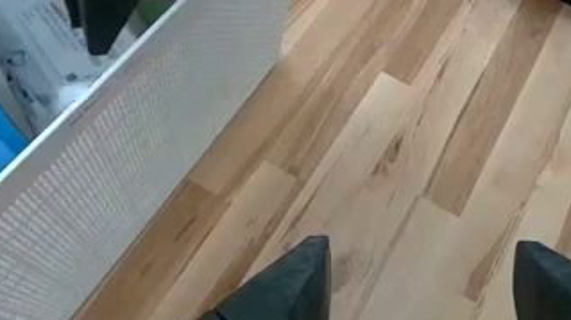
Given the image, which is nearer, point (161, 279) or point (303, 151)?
point (161, 279)

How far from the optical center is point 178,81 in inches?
15.19

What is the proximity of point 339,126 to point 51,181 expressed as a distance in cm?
28.8

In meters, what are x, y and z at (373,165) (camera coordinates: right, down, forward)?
(0.081, 0.005, 0.526)

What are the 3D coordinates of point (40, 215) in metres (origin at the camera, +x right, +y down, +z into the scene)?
(-0.127, 0.029, 0.327)

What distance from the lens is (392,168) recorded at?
1.724 feet

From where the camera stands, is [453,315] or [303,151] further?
[303,151]

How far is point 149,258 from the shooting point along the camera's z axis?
48.6 cm

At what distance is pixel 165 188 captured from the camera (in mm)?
485

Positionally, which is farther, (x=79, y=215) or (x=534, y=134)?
(x=534, y=134)

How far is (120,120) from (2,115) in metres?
0.099

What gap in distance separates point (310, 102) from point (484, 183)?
180mm

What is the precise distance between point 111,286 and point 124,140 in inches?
6.32

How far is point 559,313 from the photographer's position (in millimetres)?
79

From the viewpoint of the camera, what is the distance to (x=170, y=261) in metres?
0.485

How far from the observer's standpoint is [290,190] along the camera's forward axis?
51.4cm

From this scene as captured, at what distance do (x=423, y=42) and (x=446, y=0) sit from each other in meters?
0.066

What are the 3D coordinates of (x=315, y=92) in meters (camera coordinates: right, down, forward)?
(0.031, -0.065, 0.561)

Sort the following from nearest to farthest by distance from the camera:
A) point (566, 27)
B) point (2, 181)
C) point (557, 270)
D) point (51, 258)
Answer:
1. point (557, 270)
2. point (2, 181)
3. point (51, 258)
4. point (566, 27)

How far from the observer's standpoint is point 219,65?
0.438m

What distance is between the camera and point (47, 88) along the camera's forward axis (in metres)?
0.494

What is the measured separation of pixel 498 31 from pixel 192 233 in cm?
38.1

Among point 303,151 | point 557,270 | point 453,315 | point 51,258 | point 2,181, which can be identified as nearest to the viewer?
point 557,270
